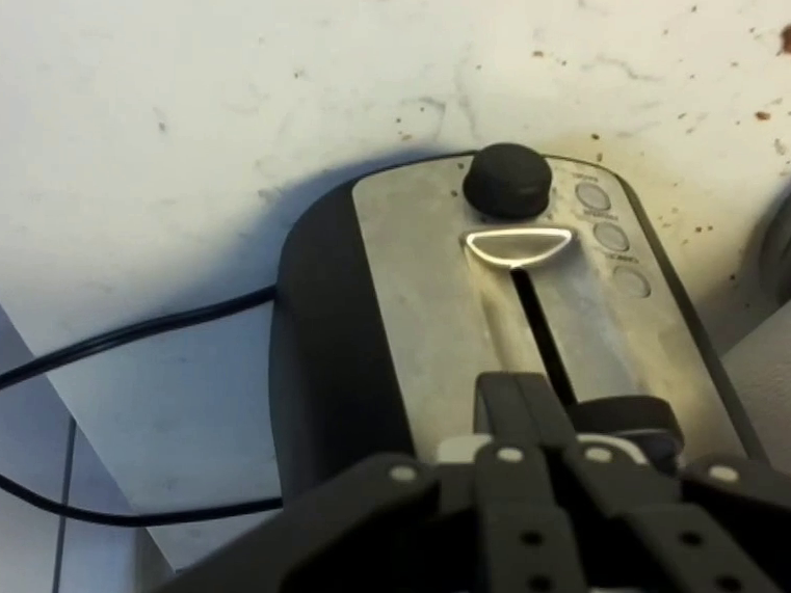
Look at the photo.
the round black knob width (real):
28 mm
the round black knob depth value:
243 mm
